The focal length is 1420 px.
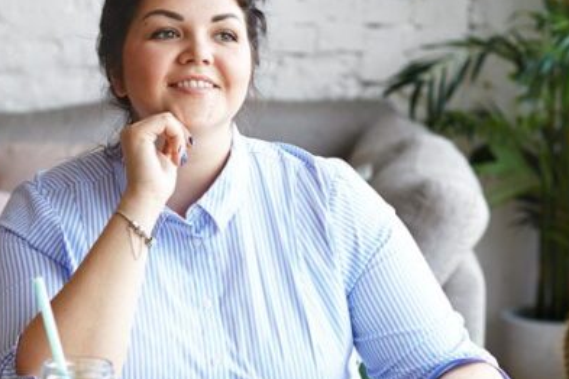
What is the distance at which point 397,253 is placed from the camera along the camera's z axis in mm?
1799

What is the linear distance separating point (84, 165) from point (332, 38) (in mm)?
2510

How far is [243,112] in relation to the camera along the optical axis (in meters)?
2.18

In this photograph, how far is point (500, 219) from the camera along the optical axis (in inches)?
170

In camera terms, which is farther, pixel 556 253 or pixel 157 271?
pixel 556 253

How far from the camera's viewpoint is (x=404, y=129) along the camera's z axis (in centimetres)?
373

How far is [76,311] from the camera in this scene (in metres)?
1.62

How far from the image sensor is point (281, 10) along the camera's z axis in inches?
168

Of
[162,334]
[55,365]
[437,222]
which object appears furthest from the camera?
[437,222]

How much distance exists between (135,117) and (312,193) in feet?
0.86

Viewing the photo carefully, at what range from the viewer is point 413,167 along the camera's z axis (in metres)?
3.15

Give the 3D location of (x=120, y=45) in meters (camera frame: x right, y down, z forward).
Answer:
(-0.21, -0.19, 1.84)

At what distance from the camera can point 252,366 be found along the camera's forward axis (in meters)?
1.73

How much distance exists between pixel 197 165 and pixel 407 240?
29 cm

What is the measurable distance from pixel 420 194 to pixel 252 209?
4.01ft

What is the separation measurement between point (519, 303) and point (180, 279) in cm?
276

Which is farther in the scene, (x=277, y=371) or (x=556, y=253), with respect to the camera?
(x=556, y=253)

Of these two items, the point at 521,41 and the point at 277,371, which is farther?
the point at 521,41

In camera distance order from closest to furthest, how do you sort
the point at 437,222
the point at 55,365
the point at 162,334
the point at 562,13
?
the point at 55,365 < the point at 162,334 < the point at 437,222 < the point at 562,13

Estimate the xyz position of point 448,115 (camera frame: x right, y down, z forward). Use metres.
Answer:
(0.46, -0.21, 4.02)

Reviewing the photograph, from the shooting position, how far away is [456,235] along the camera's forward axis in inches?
118

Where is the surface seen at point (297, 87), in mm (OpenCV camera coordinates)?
(40, -311, 4327)

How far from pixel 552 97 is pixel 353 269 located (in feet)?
6.90
